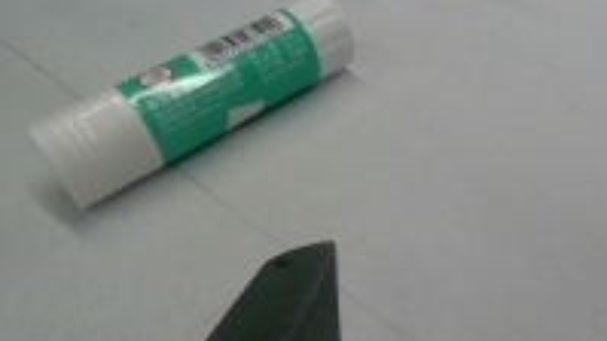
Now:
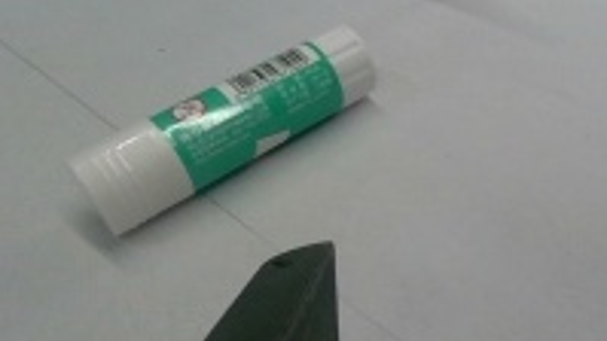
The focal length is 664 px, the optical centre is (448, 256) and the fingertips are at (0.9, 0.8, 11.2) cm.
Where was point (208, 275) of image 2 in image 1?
[177, 248]
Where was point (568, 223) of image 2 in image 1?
[554, 194]
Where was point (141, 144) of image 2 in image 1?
[106, 113]
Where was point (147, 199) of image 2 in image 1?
[114, 171]
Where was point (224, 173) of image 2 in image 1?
[195, 144]
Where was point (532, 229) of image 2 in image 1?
[516, 201]
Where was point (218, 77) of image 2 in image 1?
[188, 46]
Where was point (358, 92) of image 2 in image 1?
[336, 63]
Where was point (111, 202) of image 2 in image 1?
[76, 174]
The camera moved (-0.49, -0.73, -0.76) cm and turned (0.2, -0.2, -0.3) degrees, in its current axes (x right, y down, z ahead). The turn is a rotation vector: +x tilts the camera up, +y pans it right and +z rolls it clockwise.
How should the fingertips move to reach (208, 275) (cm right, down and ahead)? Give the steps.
Same point in image 1: (177, 248)
Lens distortion: small
With the camera's turn undone = (177, 248) rotated by (-0.2, 0.2, 0.3) degrees = (180, 249)
Disparity in x = 180 - 208 = -28 px
Pixels from centre = 180 - 448 = -268 px
Depth = (focal length * move right - pixels from centre * move ahead) / disparity = (664 * (-0.49) - (-268) * (-0.76)) / (-28) = (-325.36 - 203.68) / (-28) = -529.04 / (-28) = 18.9 cm
Right of the camera = (x - centre x) * depth / focal length = (208 - 448) * 18.9 / 664 = -6.8 cm
Down from the camera = (y - centre y) * depth / focal length = (275 - 256) * 18.9 / 664 = 0.5 cm
Offset = (right, down, depth) - fingertips = (-6.8, 0.5, 18.9) - (0.9, 0.8, 11.2) = (-7.7, -0.3, 7.7) cm
Between the fingers? no
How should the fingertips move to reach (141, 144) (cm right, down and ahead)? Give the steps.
Same point in image 1: (106, 113)
Lens distortion: small
With the camera's turn undone = (106, 113) rotated by (-0.2, 0.2, 0.3) degrees = (110, 114)
Disparity in x = 110 - 141 = -31 px
Pixels from centre = 110 - 448 = -338 px
Depth = (focal length * move right - pixels from centre * move ahead) / disparity = (664 * (-0.49) - (-338) * (-0.76)) / (-31) = (-325.36 - 256.88) / (-31) = -582.24 / (-31) = 18.8 cm
Right of the camera = (x - centre x) * depth / focal length = (141 - 448) * 18.8 / 664 = -8.7 cm
Down from the camera = (y - centre y) * depth / focal length = (144 - 256) * 18.8 / 664 = -3.2 cm
Offset = (right, down, depth) - fingertips = (-8.7, -3.2, 18.8) - (0.9, 0.8, 11.2) = (-9.6, -4.0, 7.6) cm
Between the fingers? no
